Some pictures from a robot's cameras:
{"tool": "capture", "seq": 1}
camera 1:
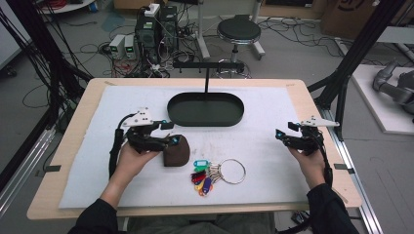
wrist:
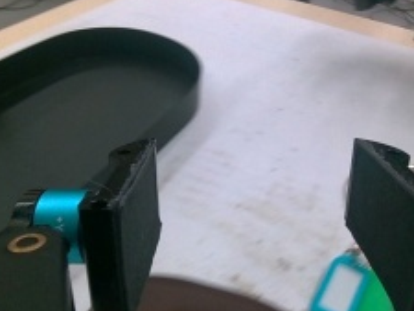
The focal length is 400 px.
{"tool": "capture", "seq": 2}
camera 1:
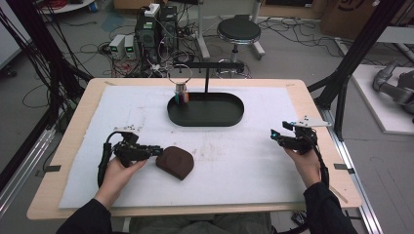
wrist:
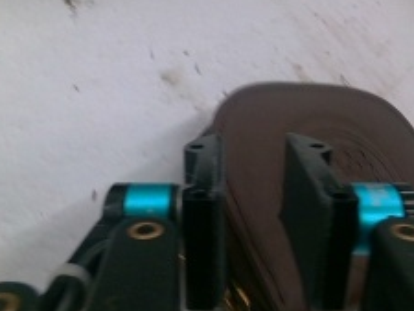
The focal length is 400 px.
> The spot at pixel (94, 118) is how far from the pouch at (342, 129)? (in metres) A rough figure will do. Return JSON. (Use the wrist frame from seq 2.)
{"estimate_m": 0.11}
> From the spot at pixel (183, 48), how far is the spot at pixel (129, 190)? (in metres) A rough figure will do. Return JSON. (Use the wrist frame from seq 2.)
{"estimate_m": 0.11}
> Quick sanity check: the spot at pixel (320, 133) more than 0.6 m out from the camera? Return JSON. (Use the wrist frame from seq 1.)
{"estimate": false}
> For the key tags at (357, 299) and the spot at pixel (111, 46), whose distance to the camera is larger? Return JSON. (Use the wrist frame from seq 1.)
{"estimate": "spot at pixel (111, 46)"}
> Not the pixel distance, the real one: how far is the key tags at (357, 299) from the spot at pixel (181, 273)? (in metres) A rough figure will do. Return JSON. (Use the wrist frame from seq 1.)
{"estimate_m": 0.10}
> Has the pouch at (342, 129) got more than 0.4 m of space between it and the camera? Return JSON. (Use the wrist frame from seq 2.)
{"estimate": false}
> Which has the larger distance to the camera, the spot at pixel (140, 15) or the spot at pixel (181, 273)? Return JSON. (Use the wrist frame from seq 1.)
{"estimate": "spot at pixel (140, 15)"}
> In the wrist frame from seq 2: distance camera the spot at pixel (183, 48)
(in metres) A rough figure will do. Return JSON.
{"estimate_m": 0.18}
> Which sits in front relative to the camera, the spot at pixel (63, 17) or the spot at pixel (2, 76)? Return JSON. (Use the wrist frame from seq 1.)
{"estimate": "spot at pixel (2, 76)"}
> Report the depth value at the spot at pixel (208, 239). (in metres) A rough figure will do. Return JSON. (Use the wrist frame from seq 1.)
{"estimate_m": 0.25}
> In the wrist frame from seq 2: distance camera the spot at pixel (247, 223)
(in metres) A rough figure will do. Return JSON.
{"estimate_m": 0.12}
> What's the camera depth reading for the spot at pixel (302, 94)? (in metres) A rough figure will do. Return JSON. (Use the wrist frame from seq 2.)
{"estimate_m": 0.18}
